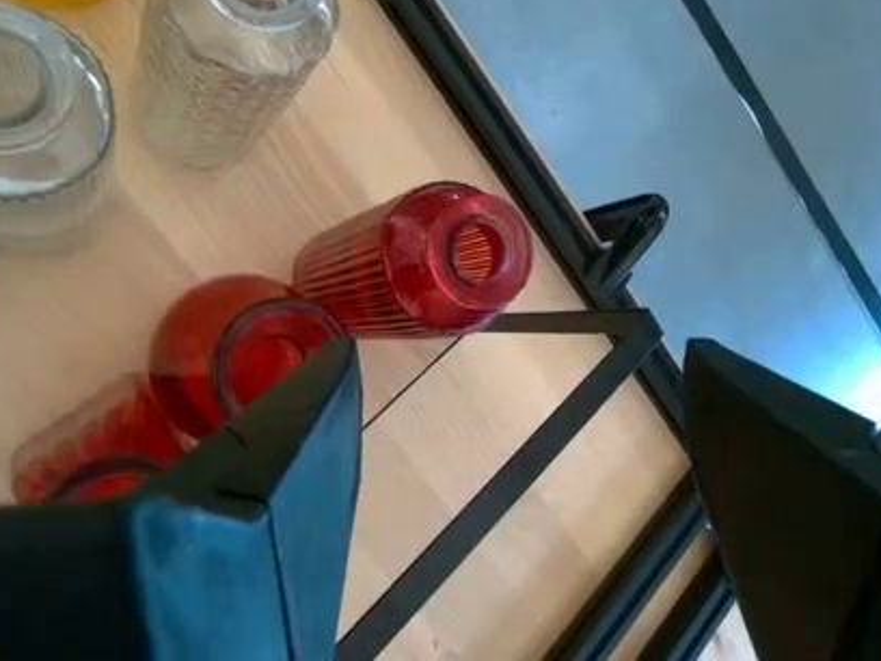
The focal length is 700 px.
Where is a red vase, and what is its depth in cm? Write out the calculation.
Location: (419, 268)
Opposite edges: (387, 204), (445, 334)
Span in pixels = √((445 - 387)² + (334 - 204)²) = 142 px
True span ≈ 4.5 cm
Distance from the camera = focal length × true span / span in pixels = 700 × 4.5 / 142 = 22.2 cm
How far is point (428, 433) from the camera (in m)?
0.39
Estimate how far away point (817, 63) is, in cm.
192.8
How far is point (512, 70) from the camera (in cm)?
145.1
